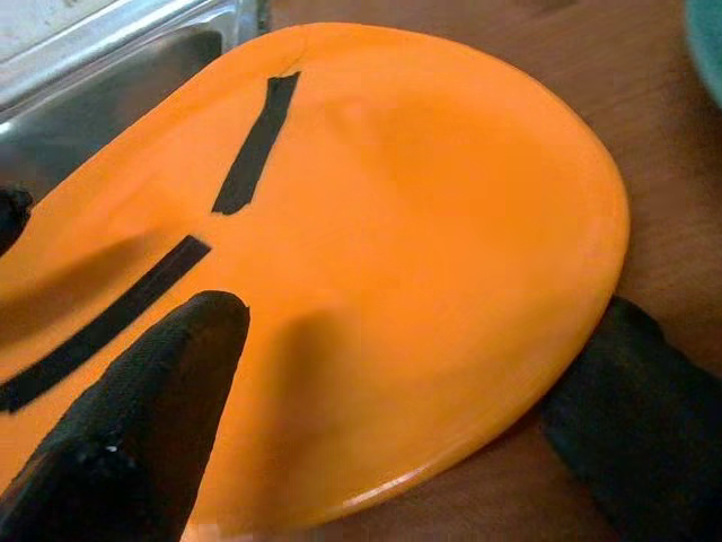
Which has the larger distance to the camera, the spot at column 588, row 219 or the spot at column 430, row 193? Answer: the spot at column 430, row 193
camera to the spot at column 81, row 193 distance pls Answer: 20.7 centimeters
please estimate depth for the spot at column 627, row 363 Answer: 7.3 centimeters
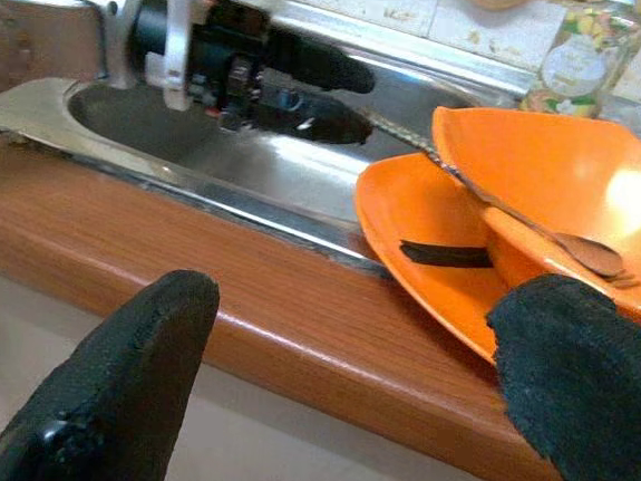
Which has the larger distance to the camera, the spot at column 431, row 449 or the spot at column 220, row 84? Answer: the spot at column 220, row 84
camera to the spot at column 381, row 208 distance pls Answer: 25.4 centimeters
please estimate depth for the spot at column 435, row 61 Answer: 60.9 centimeters
